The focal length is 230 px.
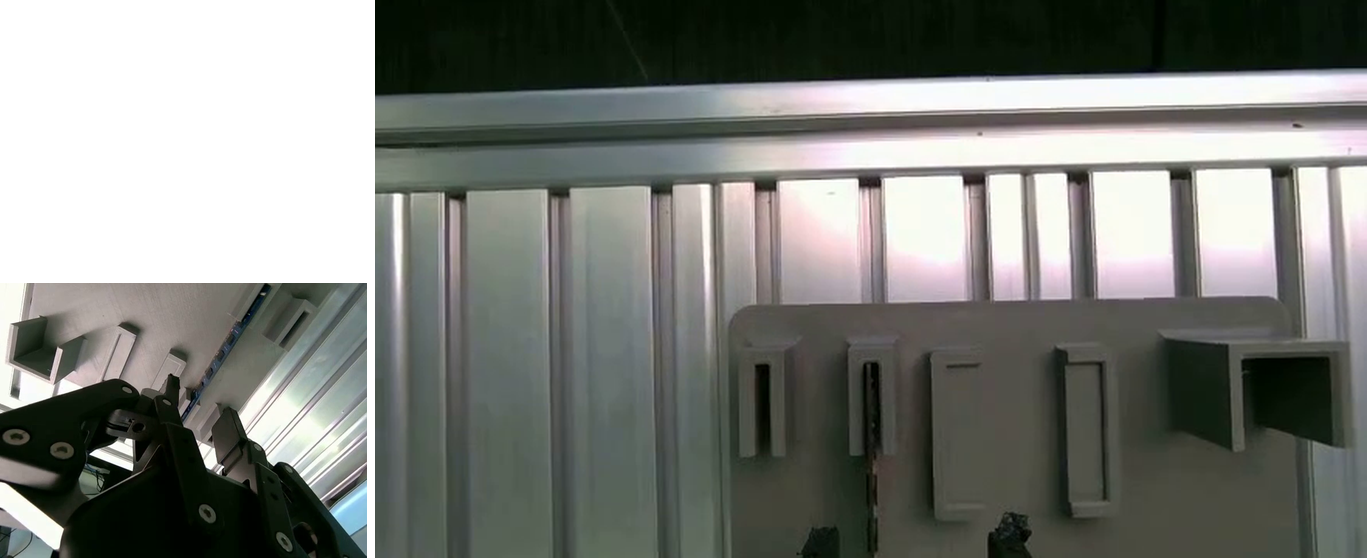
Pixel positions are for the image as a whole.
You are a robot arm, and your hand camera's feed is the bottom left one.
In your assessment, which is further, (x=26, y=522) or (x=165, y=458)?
(x=165, y=458)

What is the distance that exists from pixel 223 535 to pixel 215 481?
0.075 ft

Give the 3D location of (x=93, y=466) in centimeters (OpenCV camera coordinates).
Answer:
(-42.9, 22.9, 108.3)

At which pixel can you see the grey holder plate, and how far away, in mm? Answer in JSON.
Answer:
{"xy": [143, 317], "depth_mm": 189}

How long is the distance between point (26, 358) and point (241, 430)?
17.7 cm

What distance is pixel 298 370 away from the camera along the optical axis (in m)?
0.216

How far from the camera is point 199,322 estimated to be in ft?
0.624

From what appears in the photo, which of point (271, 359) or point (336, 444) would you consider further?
point (336, 444)

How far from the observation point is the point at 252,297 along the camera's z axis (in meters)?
0.162

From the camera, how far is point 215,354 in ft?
0.668

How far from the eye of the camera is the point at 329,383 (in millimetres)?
222

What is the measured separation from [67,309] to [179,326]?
94mm

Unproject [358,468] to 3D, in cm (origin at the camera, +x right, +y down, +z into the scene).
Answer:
(21.7, 6.1, 27.7)

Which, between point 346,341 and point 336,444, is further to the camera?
point 336,444

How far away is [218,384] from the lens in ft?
0.718

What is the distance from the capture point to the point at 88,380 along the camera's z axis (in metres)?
0.219

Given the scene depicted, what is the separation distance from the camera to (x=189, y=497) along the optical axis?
6.8cm

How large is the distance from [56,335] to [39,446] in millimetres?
171
